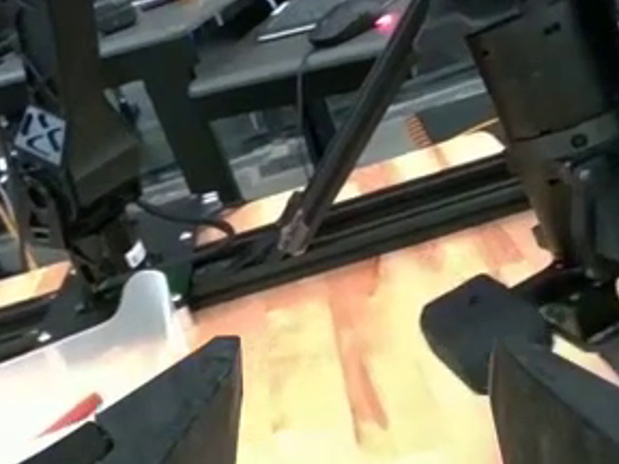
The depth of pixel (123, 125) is 49.6 cm.
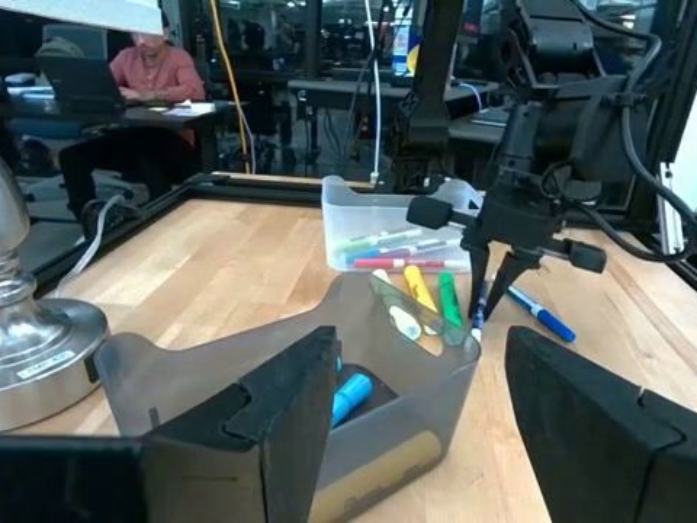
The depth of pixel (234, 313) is 45.6 cm.
